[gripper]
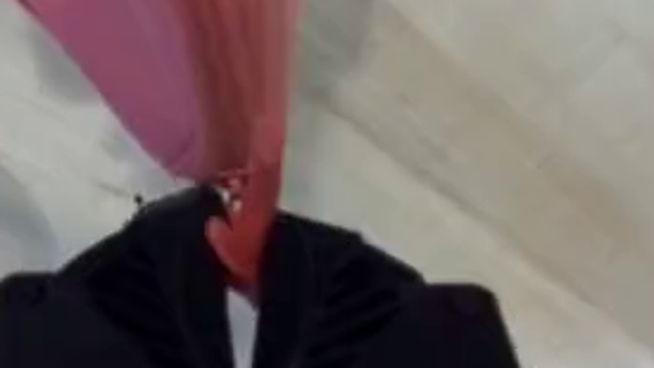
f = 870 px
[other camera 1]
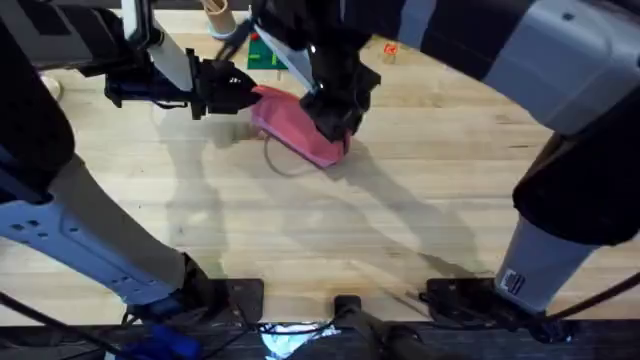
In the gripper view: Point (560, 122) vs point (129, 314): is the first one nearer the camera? no
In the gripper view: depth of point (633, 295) 0.439 meters
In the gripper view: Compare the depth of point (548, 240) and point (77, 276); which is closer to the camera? point (77, 276)
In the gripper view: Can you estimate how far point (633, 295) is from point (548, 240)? 0.073 meters
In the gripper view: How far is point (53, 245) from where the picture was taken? 0.326 meters
